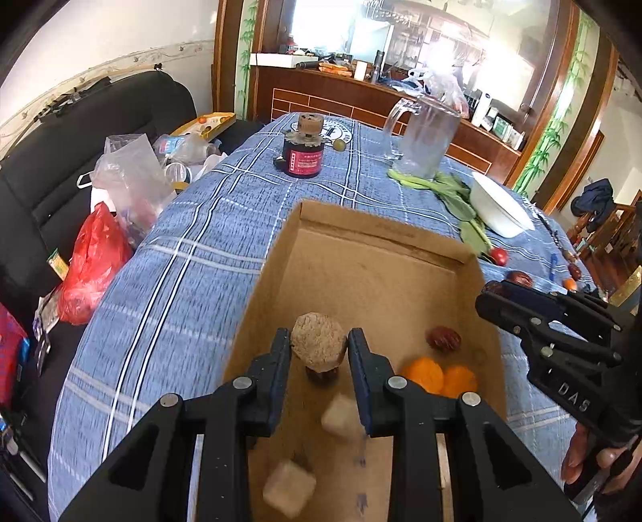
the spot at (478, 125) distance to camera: 67.6 cm
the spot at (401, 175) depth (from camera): 36.8 cm
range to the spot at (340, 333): 11.8 cm
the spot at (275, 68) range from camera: 78.1 cm
